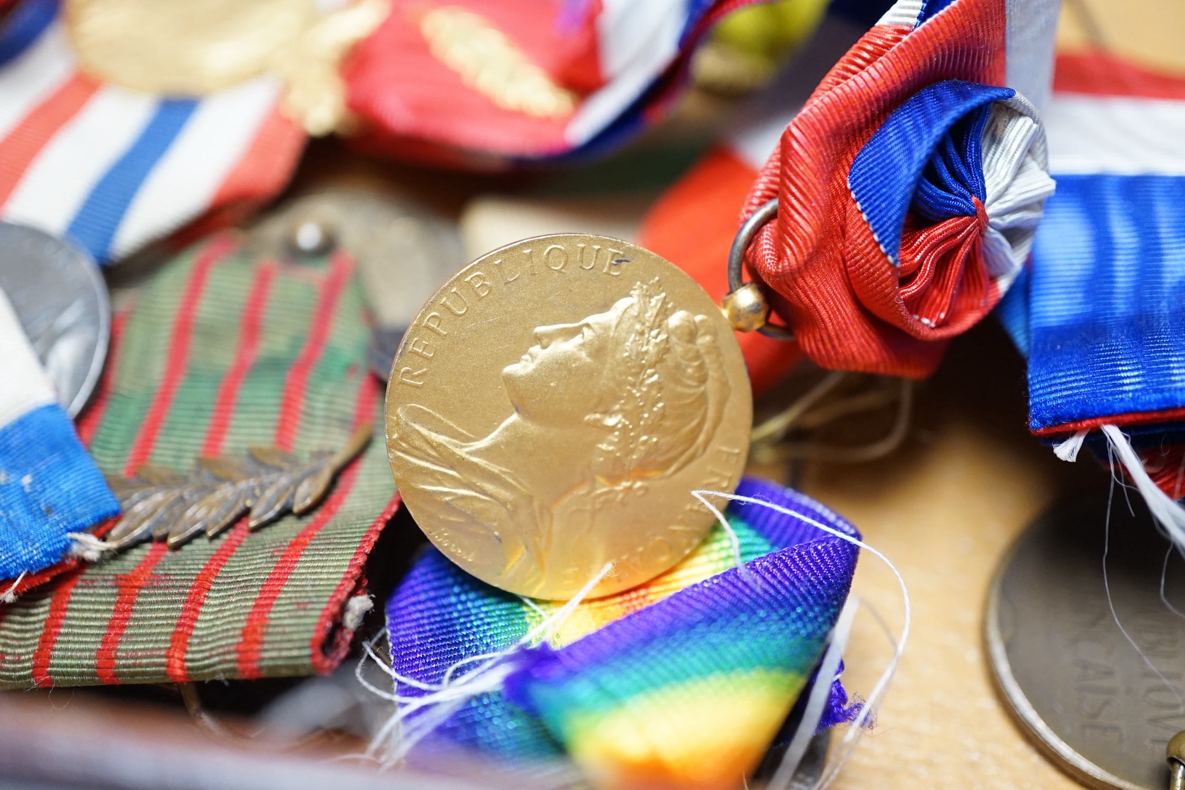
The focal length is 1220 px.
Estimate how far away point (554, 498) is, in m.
0.088
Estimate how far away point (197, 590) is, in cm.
8.7
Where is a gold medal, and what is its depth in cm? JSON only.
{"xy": [568, 416], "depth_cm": 8.7}
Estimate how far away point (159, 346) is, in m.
0.109
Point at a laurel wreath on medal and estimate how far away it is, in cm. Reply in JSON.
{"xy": [224, 491], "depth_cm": 9.5}
